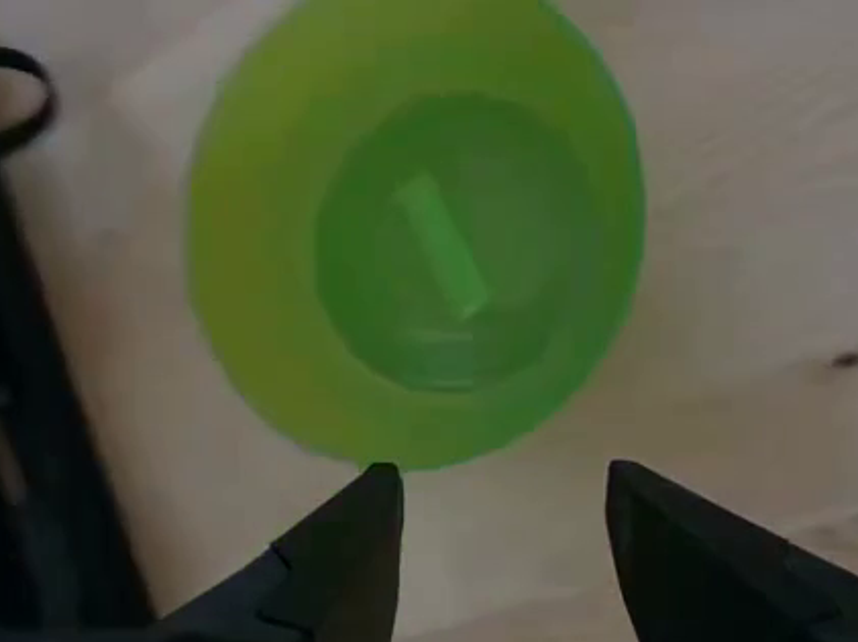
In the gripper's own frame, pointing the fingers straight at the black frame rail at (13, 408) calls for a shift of 0.166 metres to the left and 0.037 metres down.
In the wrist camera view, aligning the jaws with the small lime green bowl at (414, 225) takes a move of 0.020 metres to the left and 0.029 metres up.
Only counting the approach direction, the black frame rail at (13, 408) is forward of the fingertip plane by 0.119 metres.
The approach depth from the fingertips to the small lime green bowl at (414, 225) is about 0.107 metres.
